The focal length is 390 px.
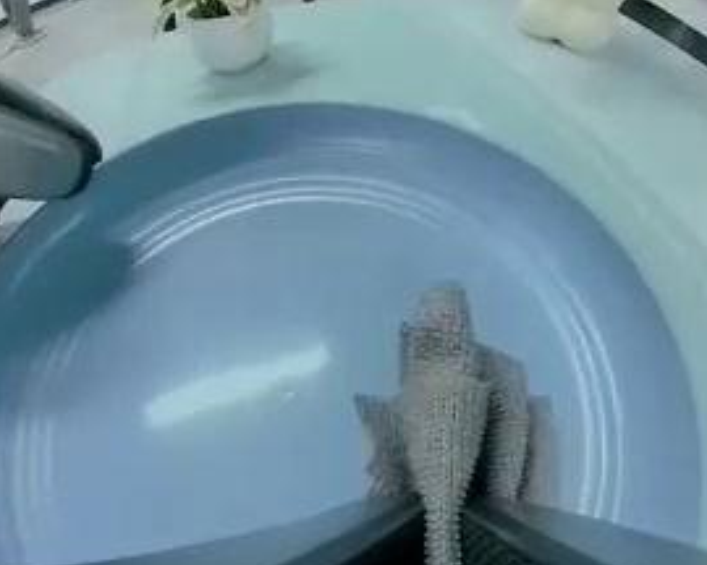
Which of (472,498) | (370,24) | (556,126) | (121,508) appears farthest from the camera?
(370,24)

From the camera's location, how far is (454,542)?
8.7cm

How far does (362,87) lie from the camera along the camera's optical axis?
256 mm

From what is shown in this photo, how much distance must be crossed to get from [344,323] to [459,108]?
168 mm

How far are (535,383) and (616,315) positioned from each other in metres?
0.04

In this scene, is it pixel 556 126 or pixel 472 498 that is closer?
pixel 472 498

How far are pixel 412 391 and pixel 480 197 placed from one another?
0.10 meters

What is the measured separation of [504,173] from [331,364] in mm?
105

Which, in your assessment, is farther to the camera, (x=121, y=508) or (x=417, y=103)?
(x=417, y=103)

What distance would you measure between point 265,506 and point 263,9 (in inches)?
11.56

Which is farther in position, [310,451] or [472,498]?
[310,451]

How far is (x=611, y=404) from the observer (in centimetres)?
11.1

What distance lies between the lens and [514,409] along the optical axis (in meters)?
0.11

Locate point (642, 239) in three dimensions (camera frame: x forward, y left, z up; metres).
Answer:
(0.166, -0.146, 0.024)

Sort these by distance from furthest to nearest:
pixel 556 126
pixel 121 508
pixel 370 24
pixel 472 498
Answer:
pixel 370 24 > pixel 556 126 > pixel 121 508 > pixel 472 498

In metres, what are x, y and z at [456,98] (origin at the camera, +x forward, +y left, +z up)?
(0.244, -0.065, 0.125)

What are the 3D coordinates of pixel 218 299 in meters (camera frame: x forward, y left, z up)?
(0.163, 0.055, -0.007)

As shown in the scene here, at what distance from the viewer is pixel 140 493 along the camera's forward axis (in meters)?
0.12

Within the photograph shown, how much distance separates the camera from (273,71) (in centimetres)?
27.6

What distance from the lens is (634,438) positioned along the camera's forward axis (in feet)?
0.33

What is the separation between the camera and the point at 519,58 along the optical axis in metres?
0.28

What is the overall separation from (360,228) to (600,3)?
304 mm

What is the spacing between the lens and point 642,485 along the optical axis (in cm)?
9.2
